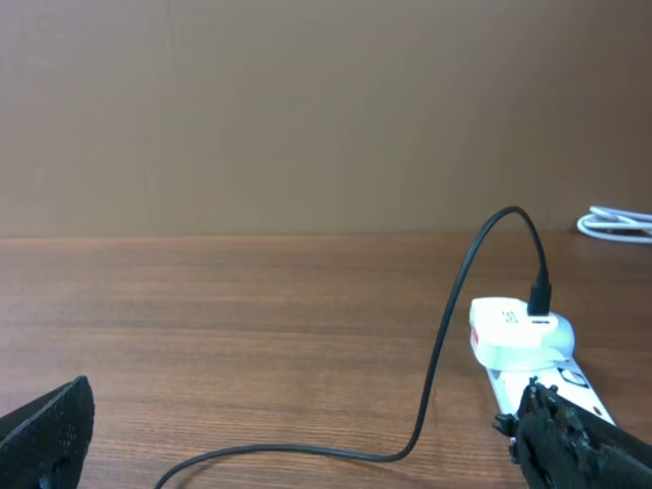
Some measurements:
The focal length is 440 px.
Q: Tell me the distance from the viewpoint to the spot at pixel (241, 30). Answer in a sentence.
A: Relative to the camera, the spot at pixel (241, 30) sits at a depth of 20.7 inches.
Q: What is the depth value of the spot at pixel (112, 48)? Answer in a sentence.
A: The camera sees the spot at pixel (112, 48) at a depth of 21.3 inches.
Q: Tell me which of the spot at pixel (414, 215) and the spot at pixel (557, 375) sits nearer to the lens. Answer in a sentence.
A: Comparing the spot at pixel (414, 215) and the spot at pixel (557, 375), the smaller distance from the camera belongs to the spot at pixel (557, 375).
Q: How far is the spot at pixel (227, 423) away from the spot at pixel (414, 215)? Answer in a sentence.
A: The spot at pixel (227, 423) and the spot at pixel (414, 215) sit about 15.5 inches from each other.
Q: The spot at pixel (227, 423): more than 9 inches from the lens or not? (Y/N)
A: Y
